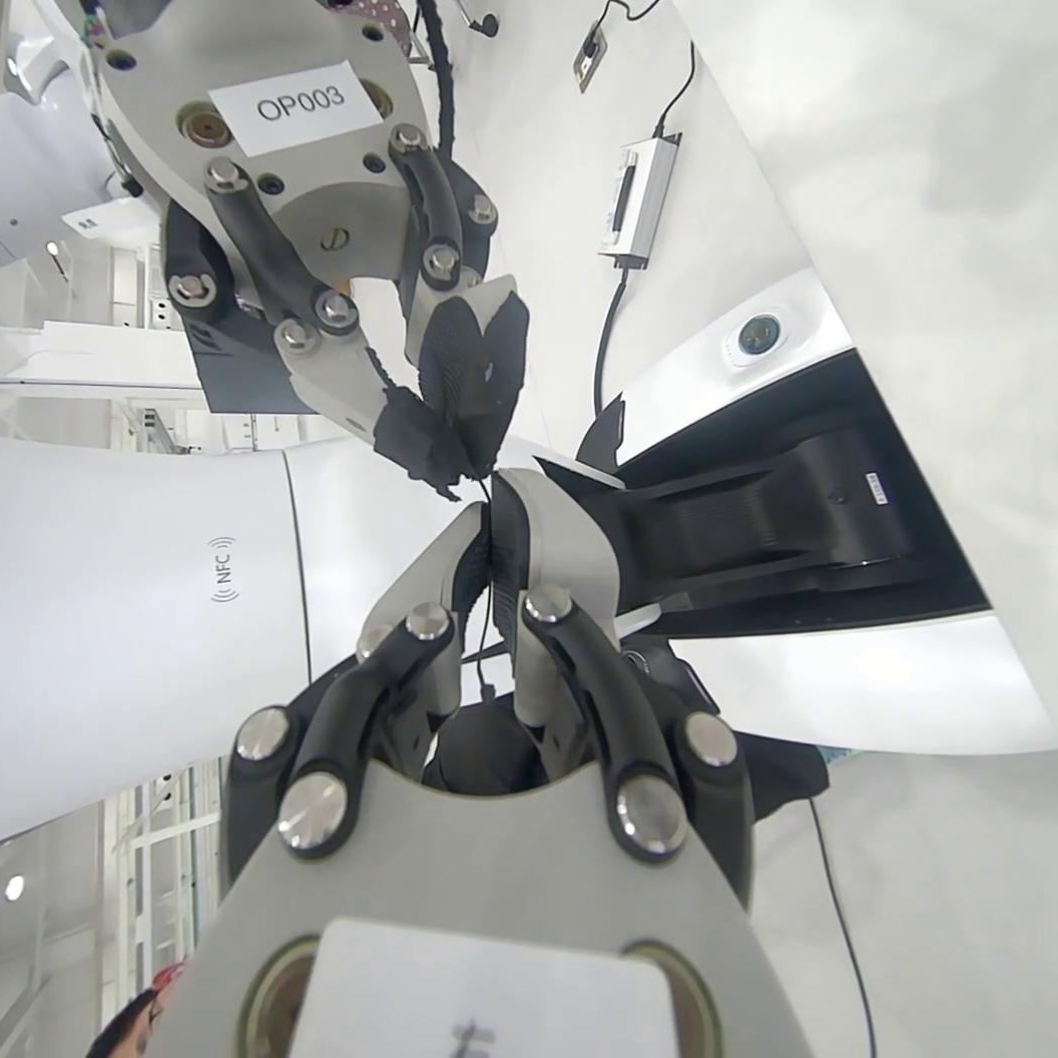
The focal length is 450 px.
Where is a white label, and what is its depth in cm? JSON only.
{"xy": [284, 111], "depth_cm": 11.0}
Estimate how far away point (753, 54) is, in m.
0.260
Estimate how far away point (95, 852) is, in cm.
380.8
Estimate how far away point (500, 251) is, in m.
1.778
